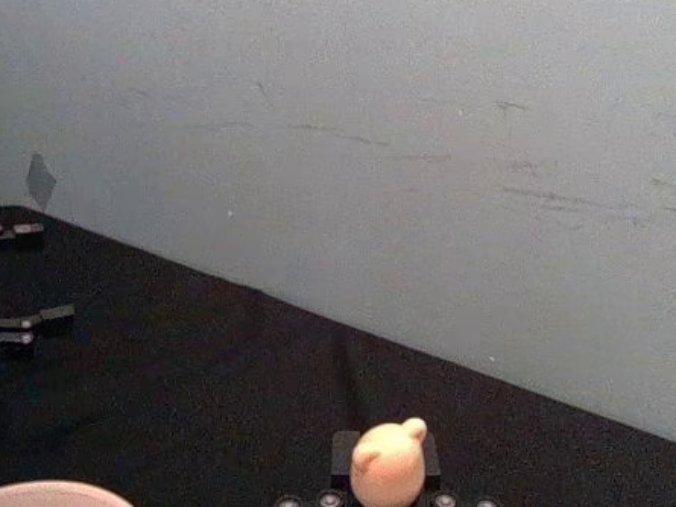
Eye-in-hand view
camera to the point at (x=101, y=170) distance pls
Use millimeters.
approx. 715 mm
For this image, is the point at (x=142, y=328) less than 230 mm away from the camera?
no
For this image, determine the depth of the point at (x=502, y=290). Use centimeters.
approx. 47.3 cm
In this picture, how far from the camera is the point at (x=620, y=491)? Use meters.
approx. 0.381 m
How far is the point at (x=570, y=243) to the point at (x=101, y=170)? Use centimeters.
approx. 54.0 cm
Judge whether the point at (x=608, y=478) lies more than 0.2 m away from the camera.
yes
